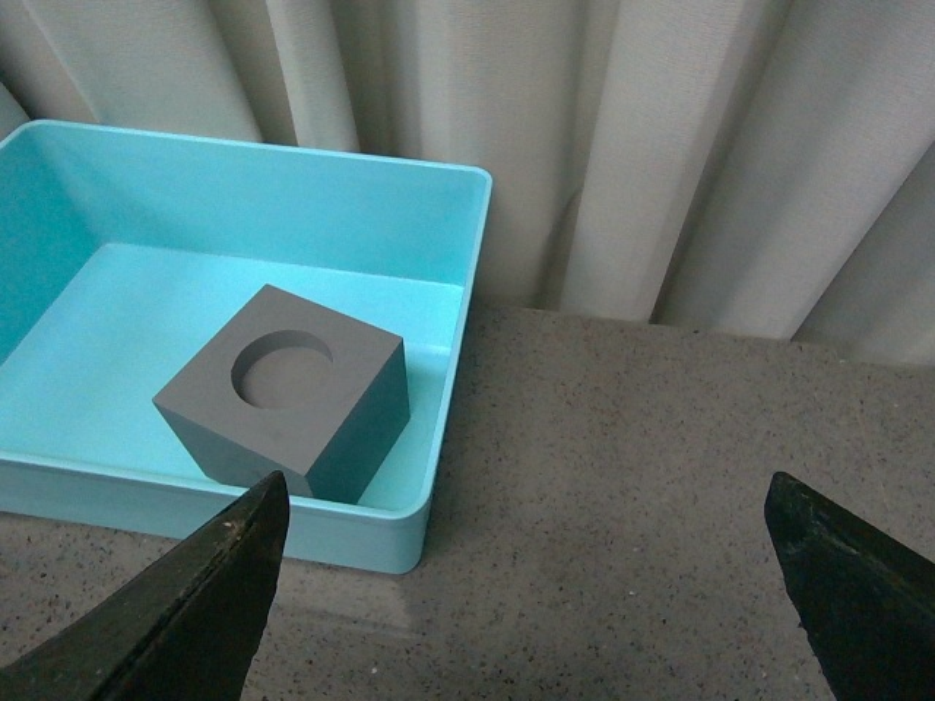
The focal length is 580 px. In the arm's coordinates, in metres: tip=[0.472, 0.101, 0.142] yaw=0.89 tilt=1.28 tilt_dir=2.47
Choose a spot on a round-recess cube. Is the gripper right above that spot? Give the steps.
Round-recess cube: pixel (285, 386)
Where the gripper would land: below the picture
Error right in the picture ≈ -0.103 m
Error up in the picture ≈ 0.140 m
Picture right, in the arm's axes = (cos(yaw), sin(yaw)) = (cos(0.89), sin(0.89)) = (0.629, 0.777)
Picture up, in the arm's axes = (-sin(yaw), cos(yaw)) = (-0.777, 0.629)
Move = error right × picture right + error up × picture up = -0.103 × (0.629, 0.777) + 0.140 × (-0.777, 0.629) = (-0.174, 0.008) m
Goal = tip + move = (0.472, 0.101) + (-0.174, 0.008) = (0.298, 0.109) m
Length of the move = √((-0.174)² + 0.008²) = 0.174 m
Lined up (within 0.02 m)? 0.174 ≥ 0.02, so no
